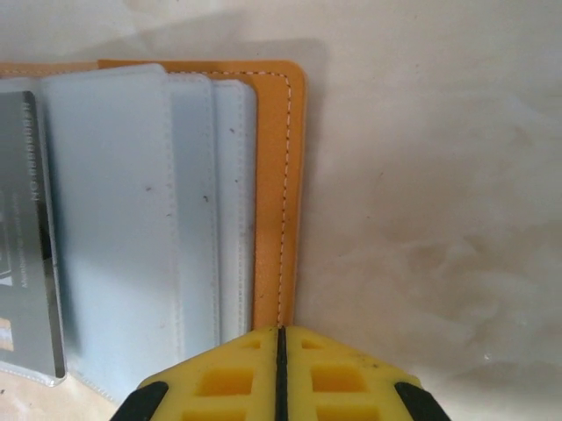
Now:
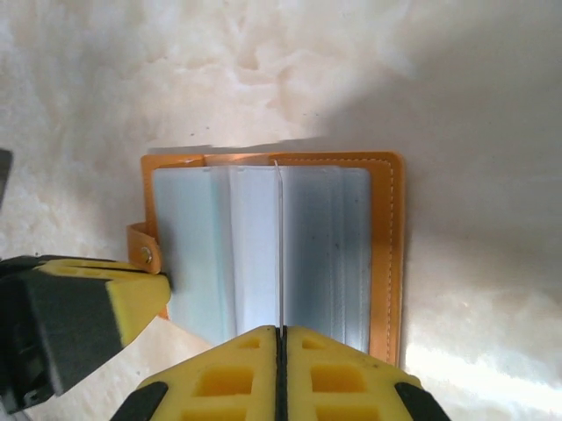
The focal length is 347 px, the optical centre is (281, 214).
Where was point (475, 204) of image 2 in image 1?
[393, 131]
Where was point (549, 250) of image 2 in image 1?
[474, 187]
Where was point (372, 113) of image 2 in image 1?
[260, 0]
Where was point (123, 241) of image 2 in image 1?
out of view
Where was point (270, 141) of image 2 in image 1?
[104, 41]
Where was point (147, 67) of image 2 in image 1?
out of view
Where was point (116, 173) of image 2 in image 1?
out of view
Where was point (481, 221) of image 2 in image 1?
[399, 154]
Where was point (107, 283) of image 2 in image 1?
out of view
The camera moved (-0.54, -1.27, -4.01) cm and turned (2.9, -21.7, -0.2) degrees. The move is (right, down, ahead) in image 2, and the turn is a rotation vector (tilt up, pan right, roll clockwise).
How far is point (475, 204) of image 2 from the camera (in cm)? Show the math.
Match in image 1: (393, 131)
Lens distortion: small
With the camera's turn undone = (393, 131) rotated by (-2.9, 21.7, 0.2) degrees = (565, 133)
Disparity in x = 565 - 475 = 90 px
Pixels from centre = 565 - 281 = 284 px
Depth = (focal length * move right - pixels from centre * move ahead) / disparity = (347 * (-0.54) - 284 * (-4.01)) / 90 = (-187.38 - (-1138.84)) / 90 = 951.46 / 90 = 10.6 cm
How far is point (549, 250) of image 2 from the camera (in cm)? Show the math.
Match in image 1: (474, 187)
Lens distortion: small
With the camera's turn undone = (474, 187) rotated by (-2.9, 21.7, 0.2) degrees = (705, 199)
Disparity in x = 705 - 549 = 156 px
Pixels from centre = 705 - 281 = 424 px
Depth = (focal length * move right - pixels from centre * move ahead) / disparity = (347 * (-0.54) - 424 * (-4.01)) / 156 = (-187.38 - (-1700.24)) / 156 = 1512.86 / 156 = 9.7 cm
